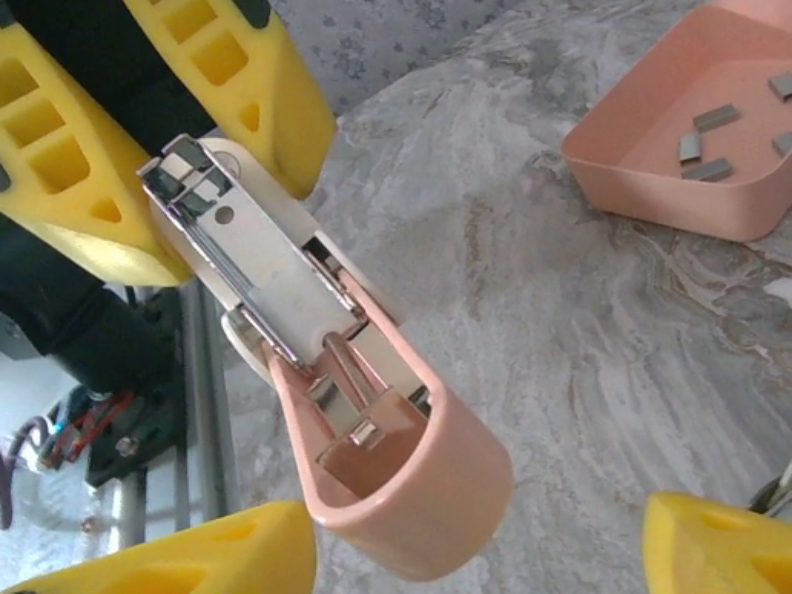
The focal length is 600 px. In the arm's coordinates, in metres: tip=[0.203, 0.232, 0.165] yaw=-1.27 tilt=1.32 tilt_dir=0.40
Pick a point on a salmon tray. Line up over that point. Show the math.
Salmon tray: at (671, 203)
Going straight down, the gripper lands at: (478, 525)
Gap right in the picture ≈ 0.067 m
Gap up in the picture ≈ 0.222 m
Picture right, in the arm's axes = (cos(yaw), sin(yaw)) = (cos(-1.27), sin(-1.27)) = (0.296, -0.955)
Picture up, in the arm's axes = (-sin(yaw), cos(yaw)) = (0.955, 0.296)
Move = gap right · picture right + gap up · picture up = 0.067 · (0.296, -0.955) + 0.222 · (0.955, 0.296) = (0.232, 0.002) m
New position = tip + move = (0.203, 0.232) + (0.232, 0.002) = (0.435, 0.234) m
Distance to move = √(0.232² + 0.002²) = 0.232 m
Lined up already (within 0.02 m)? 0.232 ≥ 0.02, so no
